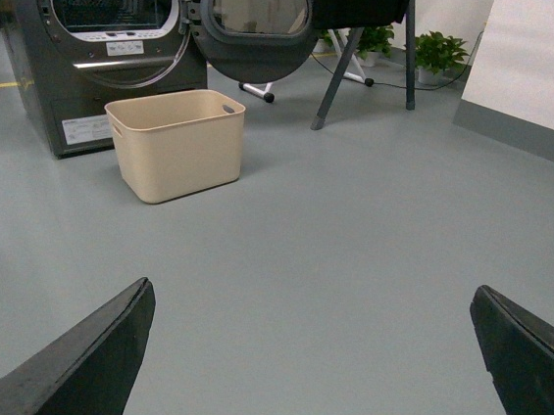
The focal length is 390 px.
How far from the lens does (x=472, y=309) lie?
106 mm

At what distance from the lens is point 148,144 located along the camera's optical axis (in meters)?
1.064

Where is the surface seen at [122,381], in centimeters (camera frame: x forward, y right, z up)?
(8.4, -3.4, -3.8)

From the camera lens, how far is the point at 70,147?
133.1cm

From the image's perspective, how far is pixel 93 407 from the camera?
7.3 centimetres

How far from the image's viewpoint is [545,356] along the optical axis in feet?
0.247

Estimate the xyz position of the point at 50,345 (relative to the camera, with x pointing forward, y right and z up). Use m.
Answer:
(0.071, -0.042, -0.026)

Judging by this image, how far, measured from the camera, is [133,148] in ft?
3.494

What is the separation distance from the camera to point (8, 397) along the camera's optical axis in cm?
6.0

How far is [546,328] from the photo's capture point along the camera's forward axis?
0.265ft

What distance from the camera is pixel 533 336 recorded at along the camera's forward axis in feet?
0.258
